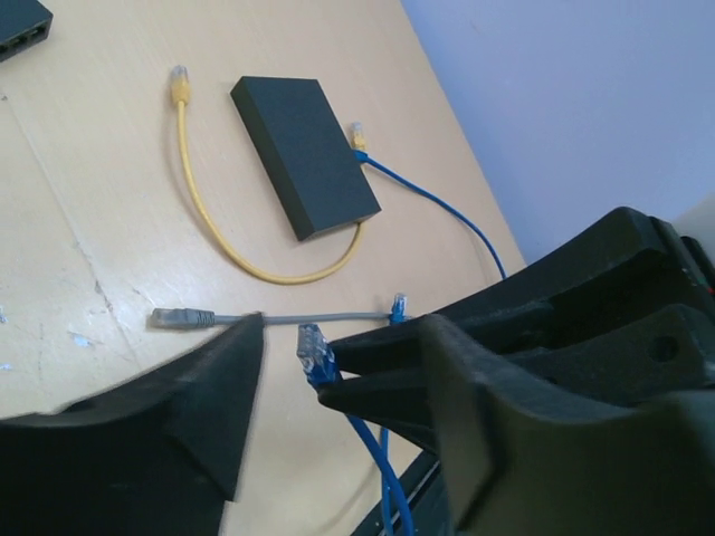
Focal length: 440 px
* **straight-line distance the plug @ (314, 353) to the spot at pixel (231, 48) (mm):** 389
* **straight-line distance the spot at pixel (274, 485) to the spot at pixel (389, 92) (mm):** 505
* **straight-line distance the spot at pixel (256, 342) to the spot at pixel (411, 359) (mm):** 64
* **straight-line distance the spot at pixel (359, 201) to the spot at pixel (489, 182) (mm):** 389
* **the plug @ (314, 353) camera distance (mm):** 154
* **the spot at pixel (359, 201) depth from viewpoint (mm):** 442
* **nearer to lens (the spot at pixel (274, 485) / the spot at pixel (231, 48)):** spot at pixel (274, 485)
